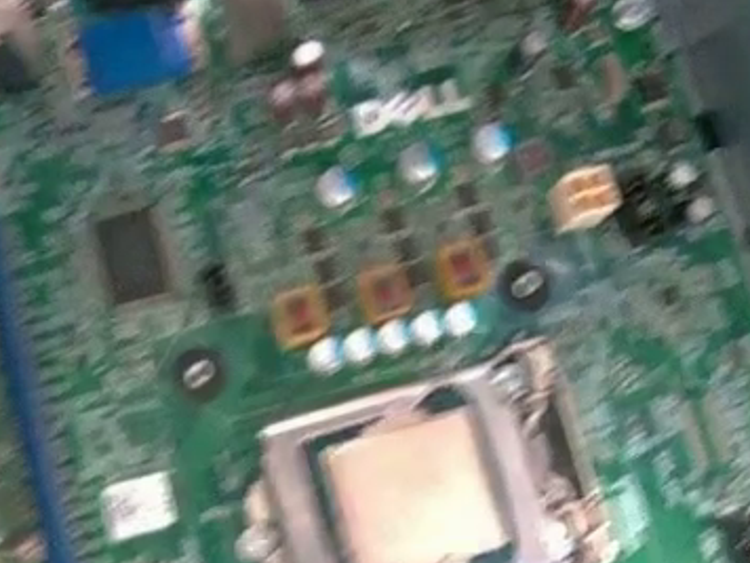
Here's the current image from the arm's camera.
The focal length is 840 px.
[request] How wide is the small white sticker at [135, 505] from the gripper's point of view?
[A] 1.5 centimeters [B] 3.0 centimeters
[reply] [A] 1.5 centimeters
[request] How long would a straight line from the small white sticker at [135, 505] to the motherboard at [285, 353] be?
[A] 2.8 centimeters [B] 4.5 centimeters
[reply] [B] 4.5 centimeters
